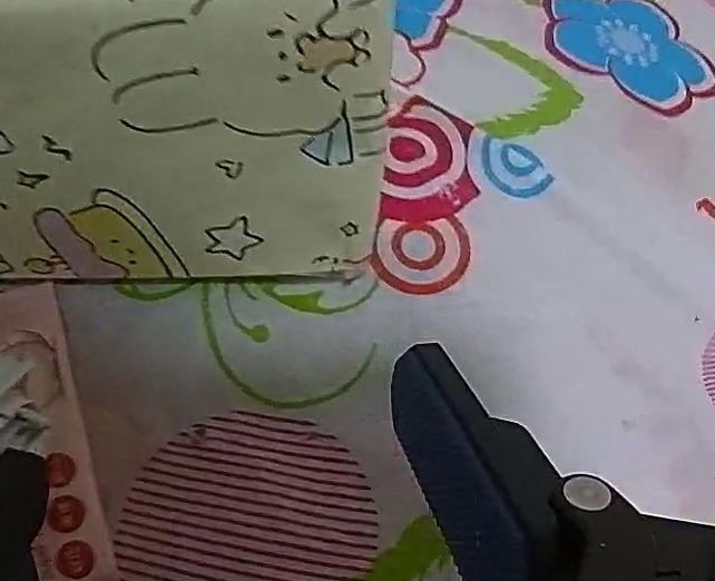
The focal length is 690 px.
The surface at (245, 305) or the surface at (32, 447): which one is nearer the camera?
the surface at (32, 447)
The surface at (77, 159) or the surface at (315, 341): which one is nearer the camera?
the surface at (77, 159)
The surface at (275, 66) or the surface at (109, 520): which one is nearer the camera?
the surface at (275, 66)
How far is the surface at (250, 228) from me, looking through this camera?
0.159 metres
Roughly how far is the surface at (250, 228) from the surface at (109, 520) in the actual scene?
0.076 metres
